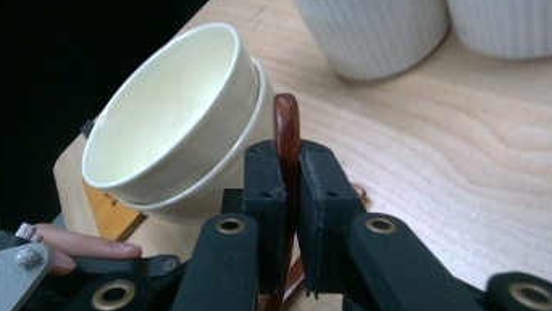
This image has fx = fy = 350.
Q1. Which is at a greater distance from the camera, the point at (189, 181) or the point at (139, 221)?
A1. The point at (139, 221), it's more distant.

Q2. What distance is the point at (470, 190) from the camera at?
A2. Depth: 17.0 centimeters.

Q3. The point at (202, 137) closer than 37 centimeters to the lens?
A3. Yes

